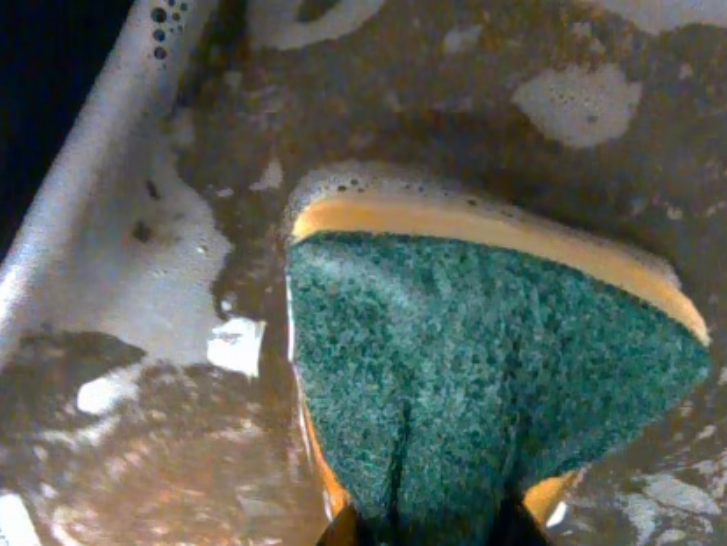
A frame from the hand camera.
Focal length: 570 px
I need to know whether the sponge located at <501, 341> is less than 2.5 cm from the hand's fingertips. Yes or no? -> No.
